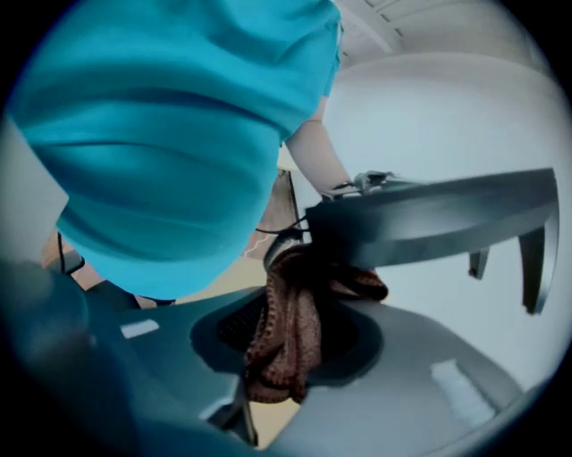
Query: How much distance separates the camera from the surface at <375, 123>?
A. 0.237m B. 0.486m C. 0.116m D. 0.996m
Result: D.
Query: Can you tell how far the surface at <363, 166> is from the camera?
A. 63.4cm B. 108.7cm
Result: B.
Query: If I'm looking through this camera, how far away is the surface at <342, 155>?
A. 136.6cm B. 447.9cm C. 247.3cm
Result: A.
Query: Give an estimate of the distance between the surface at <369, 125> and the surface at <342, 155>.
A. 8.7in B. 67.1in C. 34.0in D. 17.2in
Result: D.
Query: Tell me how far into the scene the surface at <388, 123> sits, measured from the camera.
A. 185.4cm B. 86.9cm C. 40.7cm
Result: B.
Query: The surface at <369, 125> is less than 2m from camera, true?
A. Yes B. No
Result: A.
